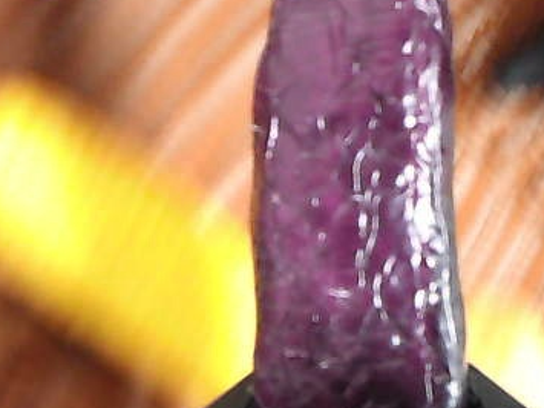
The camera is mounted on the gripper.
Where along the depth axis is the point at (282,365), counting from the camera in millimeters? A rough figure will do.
It's 97 mm away.
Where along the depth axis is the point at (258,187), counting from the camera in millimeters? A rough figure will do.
It's 105 mm away.
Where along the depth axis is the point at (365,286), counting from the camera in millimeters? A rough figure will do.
It's 95 mm away.
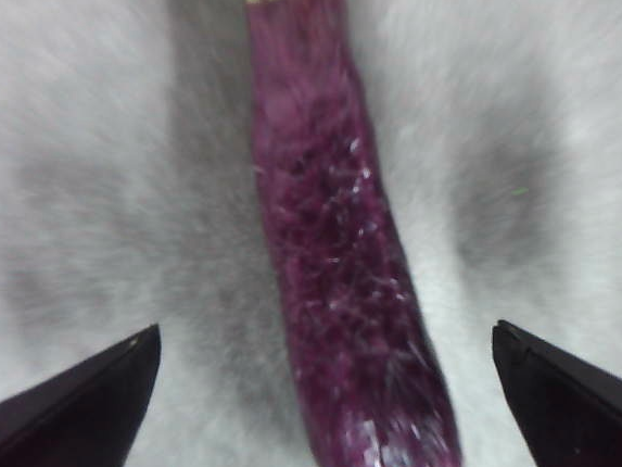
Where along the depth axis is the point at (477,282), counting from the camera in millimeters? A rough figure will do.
It's 161 mm away.
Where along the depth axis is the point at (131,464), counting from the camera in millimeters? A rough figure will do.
It's 158 mm away.
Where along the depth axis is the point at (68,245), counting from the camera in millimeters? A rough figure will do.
It's 156 mm away.
